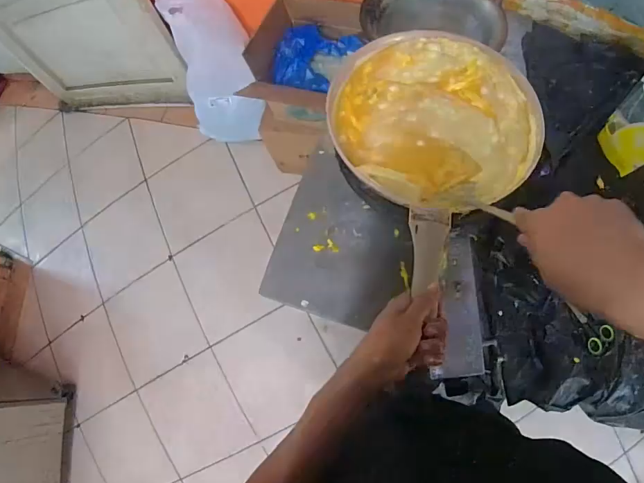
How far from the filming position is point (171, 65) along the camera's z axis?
1.371 m

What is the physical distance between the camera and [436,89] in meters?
0.579

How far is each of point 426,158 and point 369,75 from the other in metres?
0.158

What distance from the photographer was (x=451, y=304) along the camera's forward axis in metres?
0.623

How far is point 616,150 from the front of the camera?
0.665 metres

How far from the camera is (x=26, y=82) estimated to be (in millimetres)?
1744

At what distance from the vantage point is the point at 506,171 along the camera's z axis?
21.27 inches

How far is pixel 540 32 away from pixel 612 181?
1.225 ft

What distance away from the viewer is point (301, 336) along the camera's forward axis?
153.5 cm

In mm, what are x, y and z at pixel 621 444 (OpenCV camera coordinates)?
(1068, 734, 1136)

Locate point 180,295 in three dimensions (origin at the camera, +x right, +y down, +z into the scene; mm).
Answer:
(-566, 203, 1620)

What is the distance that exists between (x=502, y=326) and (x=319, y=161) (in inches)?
17.36

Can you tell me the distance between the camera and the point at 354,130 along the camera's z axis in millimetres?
581

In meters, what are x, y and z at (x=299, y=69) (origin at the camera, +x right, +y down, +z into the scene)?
(-0.081, -0.511, 1.198)

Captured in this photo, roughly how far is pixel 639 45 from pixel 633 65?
0.229 feet

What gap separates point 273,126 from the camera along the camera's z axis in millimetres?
1367

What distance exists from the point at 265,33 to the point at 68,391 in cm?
147.7
